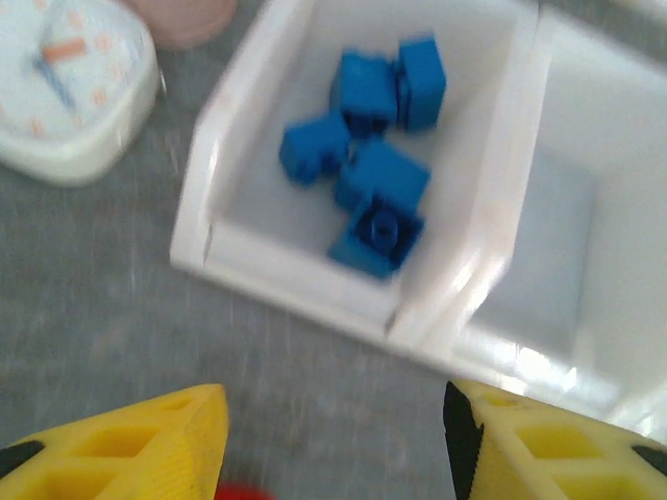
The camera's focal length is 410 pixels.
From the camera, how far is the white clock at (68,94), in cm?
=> 18.8
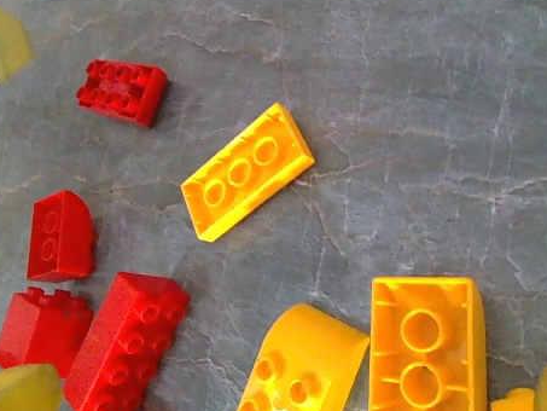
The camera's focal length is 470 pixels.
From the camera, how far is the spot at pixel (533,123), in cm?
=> 15.7
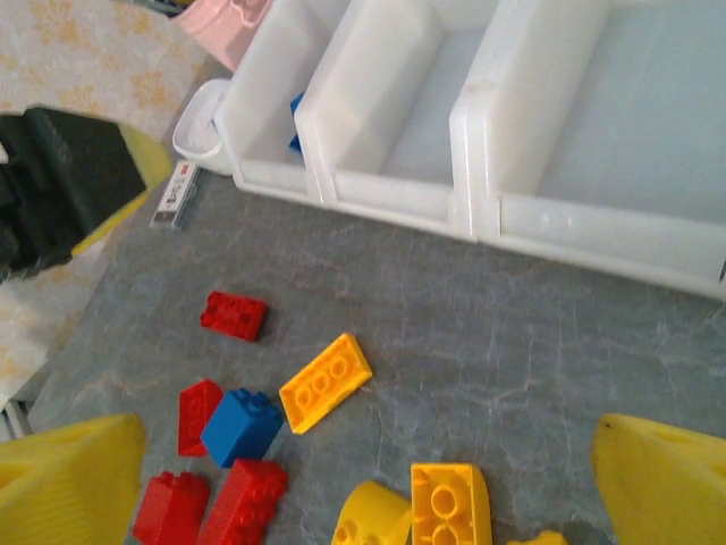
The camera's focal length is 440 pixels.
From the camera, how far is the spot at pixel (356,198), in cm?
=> 28.8
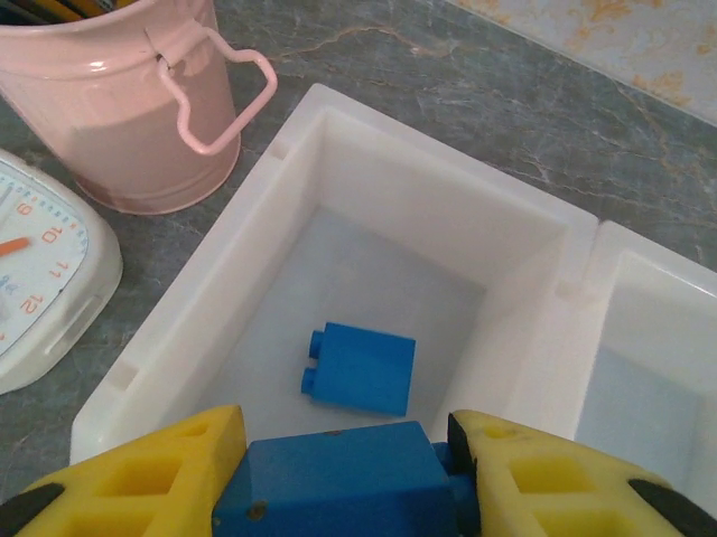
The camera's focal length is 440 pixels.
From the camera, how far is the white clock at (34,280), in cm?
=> 17.8
